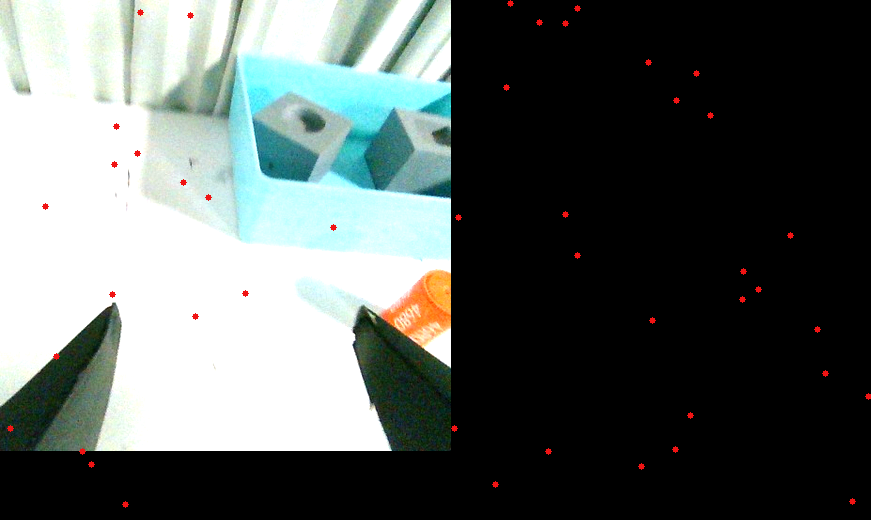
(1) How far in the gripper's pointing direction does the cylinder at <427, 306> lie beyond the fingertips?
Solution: For the fingertips to be even with the cylinder at <427, 306>, the arm must advance 149 mm.
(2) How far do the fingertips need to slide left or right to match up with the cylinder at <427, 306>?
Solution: The side-to-side move that centers the gripper on the cylinder at <427, 306> is 176 mm right.
